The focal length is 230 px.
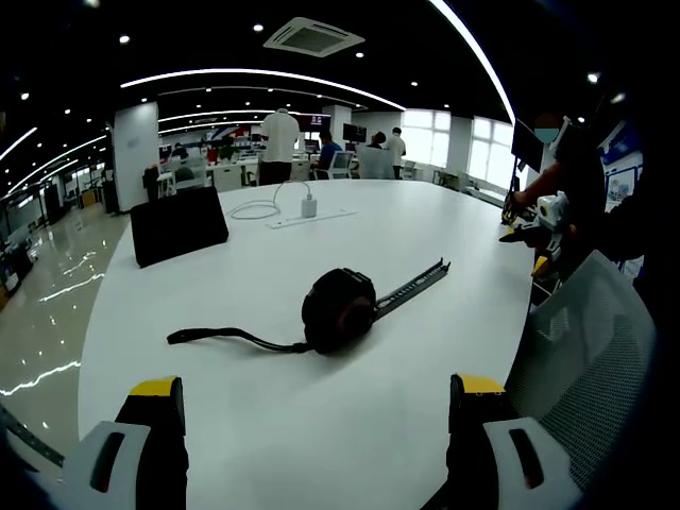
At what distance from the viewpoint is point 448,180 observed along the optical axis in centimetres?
432.0

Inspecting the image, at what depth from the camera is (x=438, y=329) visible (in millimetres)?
283

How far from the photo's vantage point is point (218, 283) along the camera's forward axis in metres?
0.35

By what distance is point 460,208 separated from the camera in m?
1.02

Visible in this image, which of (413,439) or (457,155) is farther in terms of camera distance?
(457,155)

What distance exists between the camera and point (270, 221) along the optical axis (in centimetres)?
60.8

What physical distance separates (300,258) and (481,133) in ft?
19.89

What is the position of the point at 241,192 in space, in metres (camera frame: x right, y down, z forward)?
(-0.386, -0.353, 0.957)

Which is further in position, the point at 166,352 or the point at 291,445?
the point at 166,352

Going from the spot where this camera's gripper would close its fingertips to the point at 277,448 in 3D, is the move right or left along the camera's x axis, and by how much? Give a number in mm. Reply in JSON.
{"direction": "left", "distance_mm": 45}

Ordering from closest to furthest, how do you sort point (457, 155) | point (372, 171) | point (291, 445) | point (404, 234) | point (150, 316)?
point (291, 445)
point (150, 316)
point (404, 234)
point (372, 171)
point (457, 155)

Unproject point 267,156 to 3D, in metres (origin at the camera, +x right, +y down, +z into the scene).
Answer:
(-0.831, -1.611, 2.888)

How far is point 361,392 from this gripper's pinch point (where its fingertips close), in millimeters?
118

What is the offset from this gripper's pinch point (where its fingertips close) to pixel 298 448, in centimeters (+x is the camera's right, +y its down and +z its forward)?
(-2.7, 9.9, 3.5)

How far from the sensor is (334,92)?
4732 millimetres

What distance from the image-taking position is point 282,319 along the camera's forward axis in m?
0.29

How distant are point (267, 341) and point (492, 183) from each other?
5850 millimetres

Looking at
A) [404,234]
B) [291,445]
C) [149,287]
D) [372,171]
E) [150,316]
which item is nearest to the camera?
[291,445]

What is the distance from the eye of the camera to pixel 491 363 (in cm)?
22.2

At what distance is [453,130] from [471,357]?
635.2 centimetres

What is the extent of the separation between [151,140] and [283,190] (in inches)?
201.11

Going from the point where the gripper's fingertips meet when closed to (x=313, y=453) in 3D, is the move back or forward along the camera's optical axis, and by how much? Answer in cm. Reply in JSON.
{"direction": "forward", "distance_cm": 3.2}

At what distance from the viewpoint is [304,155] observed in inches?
149.20

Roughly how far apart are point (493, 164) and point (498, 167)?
15.8 cm

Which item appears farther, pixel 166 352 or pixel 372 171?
pixel 372 171

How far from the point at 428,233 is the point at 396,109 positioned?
701.1 centimetres

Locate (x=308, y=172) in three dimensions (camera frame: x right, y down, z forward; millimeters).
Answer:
(-287, -1679, 3686)
